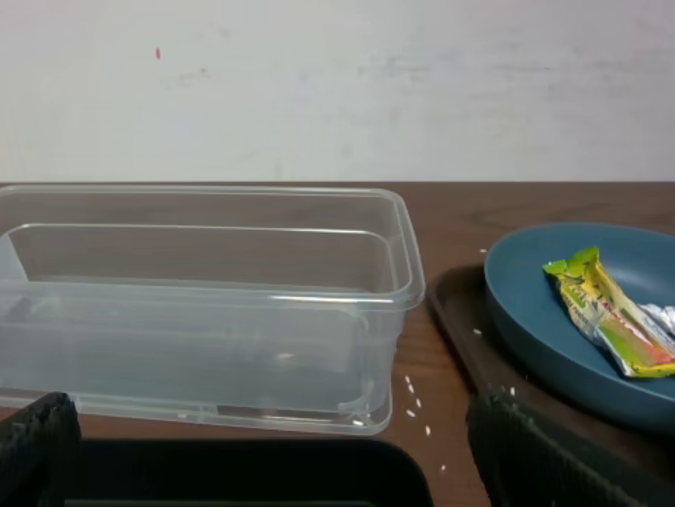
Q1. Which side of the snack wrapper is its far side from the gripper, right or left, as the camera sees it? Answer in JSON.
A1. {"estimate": "right"}

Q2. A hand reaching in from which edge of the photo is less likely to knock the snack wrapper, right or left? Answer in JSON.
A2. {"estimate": "left"}

